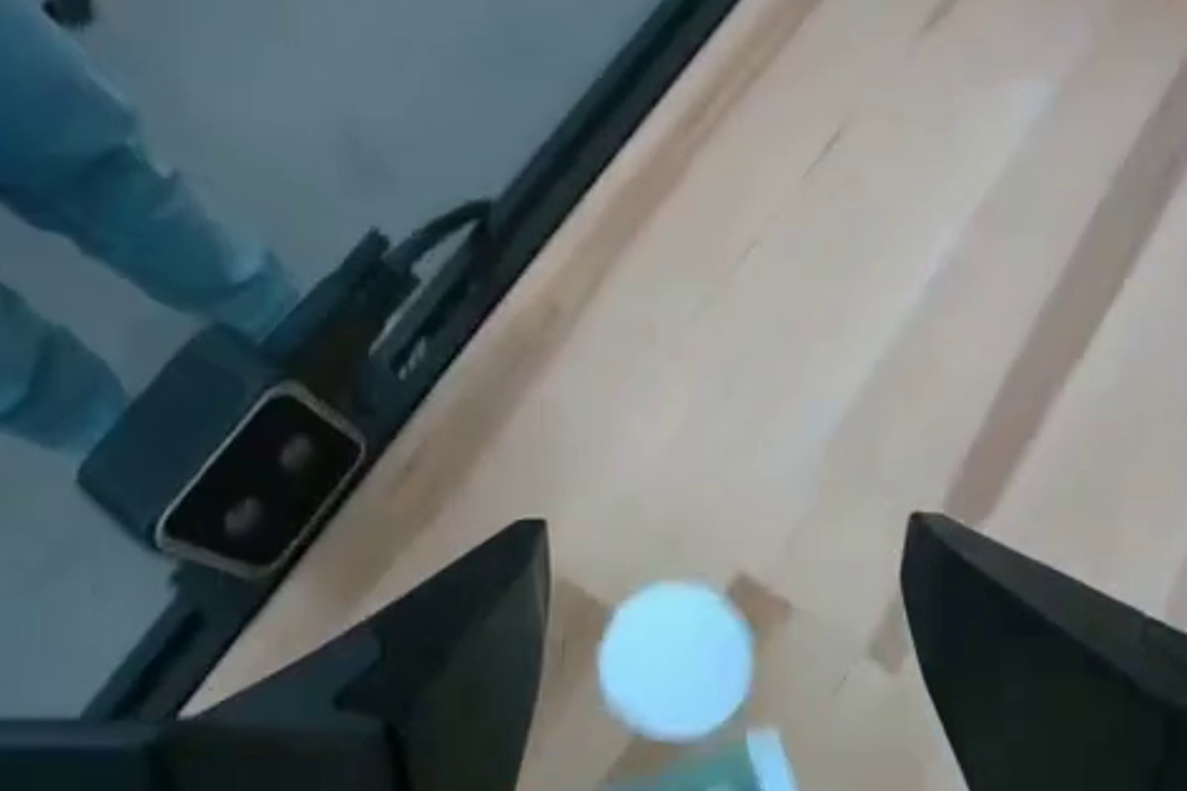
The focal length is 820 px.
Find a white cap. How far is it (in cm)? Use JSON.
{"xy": [676, 661], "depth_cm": 13.9}
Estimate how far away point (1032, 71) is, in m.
0.24
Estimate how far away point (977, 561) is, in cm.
8.8
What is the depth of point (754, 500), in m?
0.21
